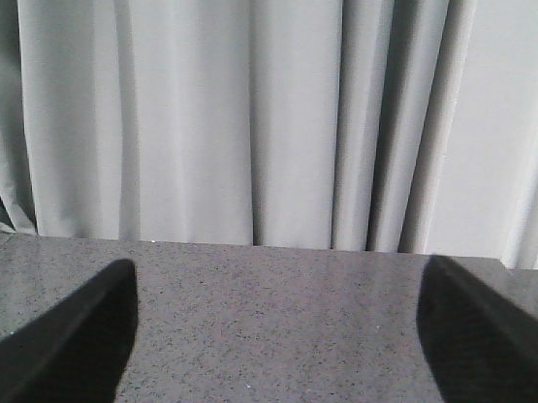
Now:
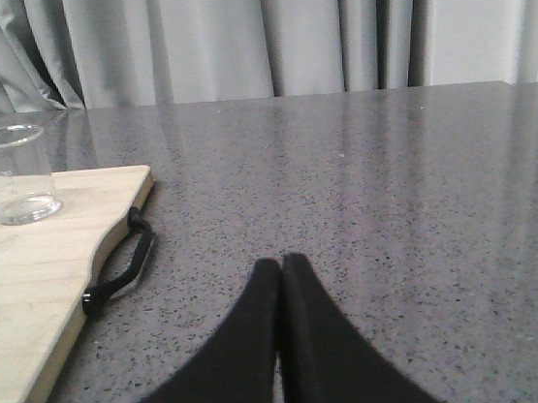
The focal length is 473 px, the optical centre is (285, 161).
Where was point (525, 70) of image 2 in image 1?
[525, 253]
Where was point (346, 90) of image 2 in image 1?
[331, 248]
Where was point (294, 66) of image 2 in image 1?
[278, 213]
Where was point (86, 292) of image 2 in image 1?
out of view
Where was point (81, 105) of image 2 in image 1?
[33, 230]
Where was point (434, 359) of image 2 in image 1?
out of view
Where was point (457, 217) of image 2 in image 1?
out of view
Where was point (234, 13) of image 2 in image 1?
[219, 157]
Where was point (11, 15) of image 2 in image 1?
out of view
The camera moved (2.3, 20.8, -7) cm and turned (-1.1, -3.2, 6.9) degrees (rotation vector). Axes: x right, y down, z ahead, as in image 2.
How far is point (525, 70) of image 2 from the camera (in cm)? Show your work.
Same point in image 1: (525, 253)
Lens distortion: small
Corrected for the turn = (525, 253) rotated by (1.1, 3.2, -6.9) degrees = (568, 214)
Parallax in y = 214 − 70 = 144 px
Pixels from centre = 214 − 161 = 53 px
Depth = (focal length × move down − pixels from centre × move ahead) ÷ parallax = (473 × 20.8 − 53 × (-7)) ÷ 144 = (9838.4 − (-371)) ÷ 144 = 10209.4 ÷ 144 = 70.9 cm
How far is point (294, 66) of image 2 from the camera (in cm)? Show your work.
Same point in image 1: (278, 213)
Lens distortion: small
Corrected for the turn = (278, 213) rotated by (1.1, 3.2, -6.9) degrees = (310, 203)
Parallax in y = 203 − 66 = 137 px
Pixels from centre = 203 − 161 = 42 px
Depth = (focal length × move down − pixels from centre × move ahead) ÷ parallax = (473 × 20.8 − 42 × (-7)) ÷ 137 = (9838.4 − (-294)) ÷ 137 = 10132.4 ÷ 137 = 74.0 cm
